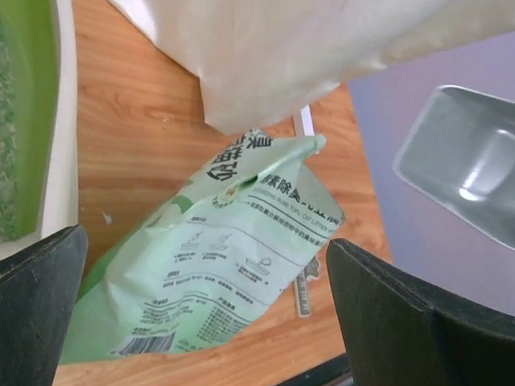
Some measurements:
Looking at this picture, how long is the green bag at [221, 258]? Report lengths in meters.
0.244 m
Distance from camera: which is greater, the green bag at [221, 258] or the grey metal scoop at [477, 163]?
the green bag
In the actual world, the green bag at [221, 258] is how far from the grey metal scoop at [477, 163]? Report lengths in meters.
0.218 m
